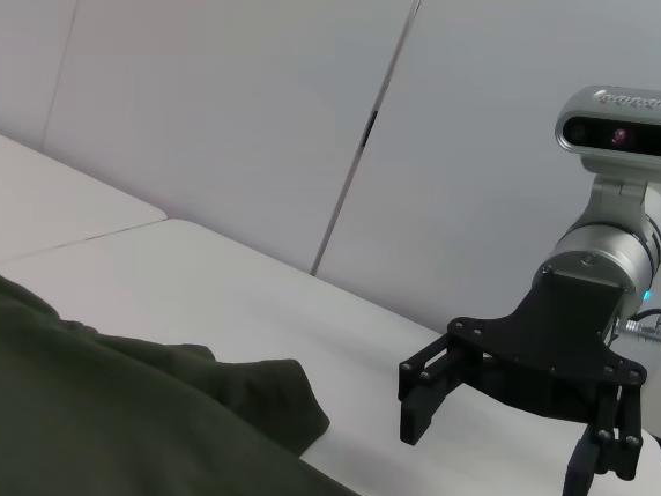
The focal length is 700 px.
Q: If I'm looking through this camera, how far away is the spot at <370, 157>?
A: 761 mm
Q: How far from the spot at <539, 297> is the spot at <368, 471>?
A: 159 mm
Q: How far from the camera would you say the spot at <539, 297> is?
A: 404 mm
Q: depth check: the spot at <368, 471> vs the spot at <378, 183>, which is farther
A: The spot at <378, 183>
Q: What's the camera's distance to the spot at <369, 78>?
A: 747 mm
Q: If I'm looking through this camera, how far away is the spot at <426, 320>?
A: 777 mm
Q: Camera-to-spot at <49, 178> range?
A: 781 mm
